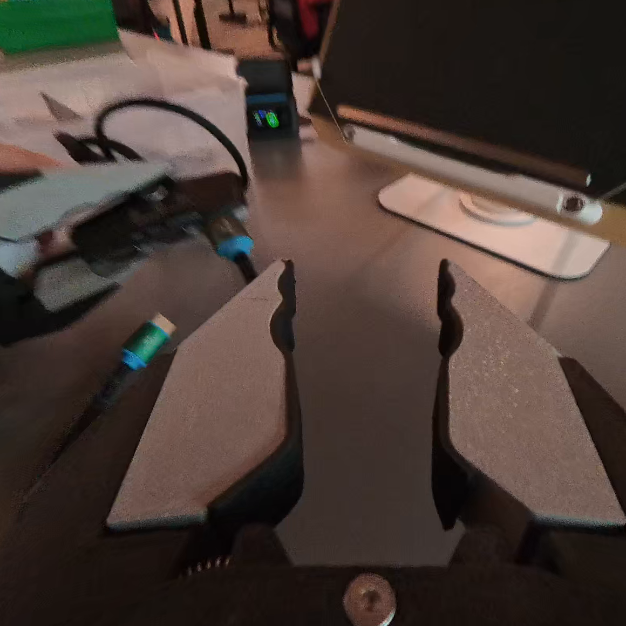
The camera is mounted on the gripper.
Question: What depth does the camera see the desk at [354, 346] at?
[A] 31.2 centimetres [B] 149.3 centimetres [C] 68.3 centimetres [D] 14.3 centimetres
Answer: [A]

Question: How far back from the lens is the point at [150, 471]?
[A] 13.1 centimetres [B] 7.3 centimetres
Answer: [B]

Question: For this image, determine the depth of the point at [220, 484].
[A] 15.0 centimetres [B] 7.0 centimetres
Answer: [B]

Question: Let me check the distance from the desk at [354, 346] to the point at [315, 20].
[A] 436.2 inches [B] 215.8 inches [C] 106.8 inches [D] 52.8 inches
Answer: [C]

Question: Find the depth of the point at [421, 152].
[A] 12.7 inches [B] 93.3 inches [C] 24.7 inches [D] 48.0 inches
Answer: [A]

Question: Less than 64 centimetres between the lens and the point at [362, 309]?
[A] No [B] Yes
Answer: [B]

